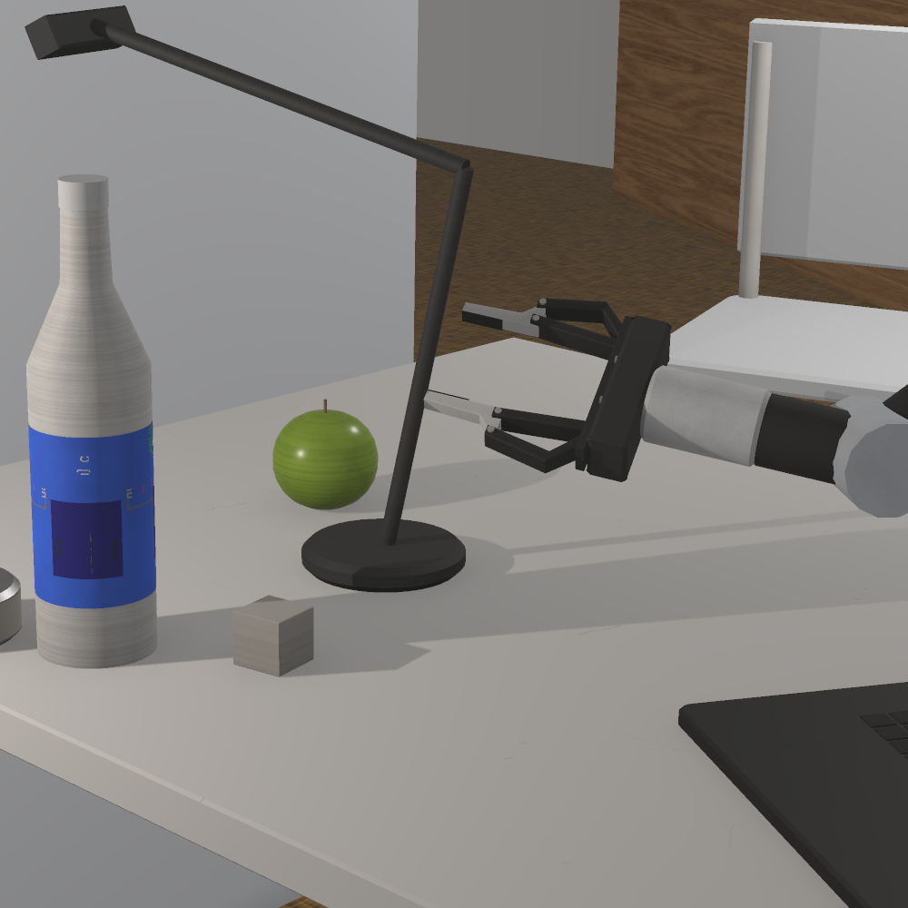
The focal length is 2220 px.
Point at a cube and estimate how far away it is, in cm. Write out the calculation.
Position in the image: (273, 636)
Opposite edges: (233, 636), (313, 636)
Span in the image = 313 − 233 = 80 px
Actual span ≈ 5.0 cm
Distance = focal length × actual span ÷ span in the image = 2220 × 5.0 ÷ 80 = 138.8 cm
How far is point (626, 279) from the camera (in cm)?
542.6
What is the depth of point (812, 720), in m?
1.29
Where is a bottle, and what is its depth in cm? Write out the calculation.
Position in the image: (91, 454)
Opposite edges: (83, 174), (96, 669)
Span in the image = √((96 − 83)² + (669 − 174)²) = 495 px
Actual span ≈ 30.6 cm
Distance = focal length × actual span ÷ span in the image = 2220 × 30.6 ÷ 495 = 137.2 cm
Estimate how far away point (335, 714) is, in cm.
131.9
